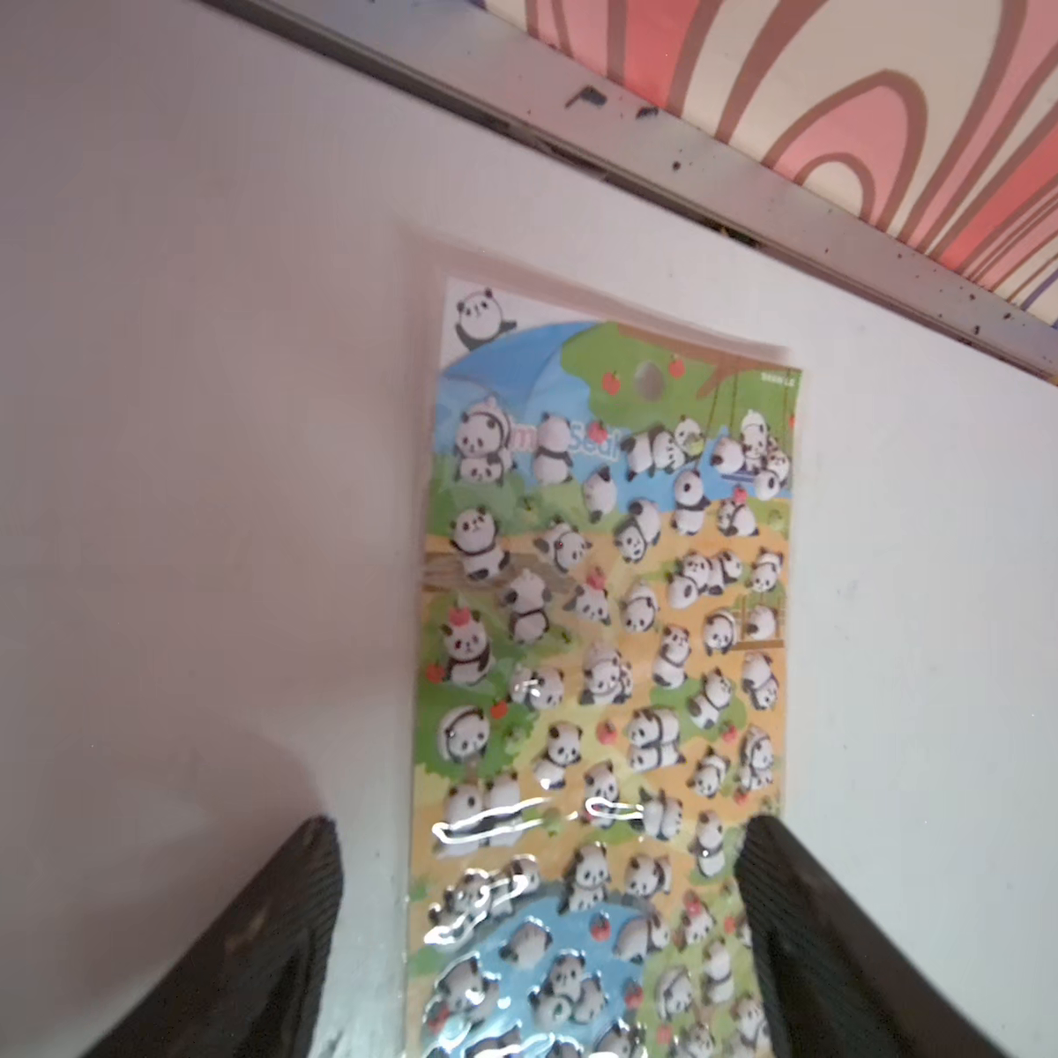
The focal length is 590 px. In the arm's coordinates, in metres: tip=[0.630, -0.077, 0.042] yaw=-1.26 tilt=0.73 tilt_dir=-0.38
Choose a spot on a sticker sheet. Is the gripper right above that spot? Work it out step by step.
Sticker sheet: pixel (607, 560)
Where the gripper would land: (486, 813)
Gap right in the image ~ 0.026 m
Gap up in the image ~ 0.044 m
Image right, in the arm's axes = (cos(yaw), sin(yaw)) = (cos(-1.26), sin(-1.26)) = (0.306, -0.952)
Image up, in the arm's axes = (-sin(yaw), cos(yaw)) = (0.952, 0.306)
Move = gap right * image right + gap up * image up = 0.026 * (0.306, -0.952) + 0.044 * (0.952, 0.306) = (0.050, -0.011) m
New position = tip + move = (0.630, -0.077) + (0.050, -0.011) = (0.680, -0.088) m
Distance to move = sqrt(0.050**2 + (-0.011)**2) = 0.051 m
Lined up (within 0.02 m)? 0.051 >= 0.02, so no
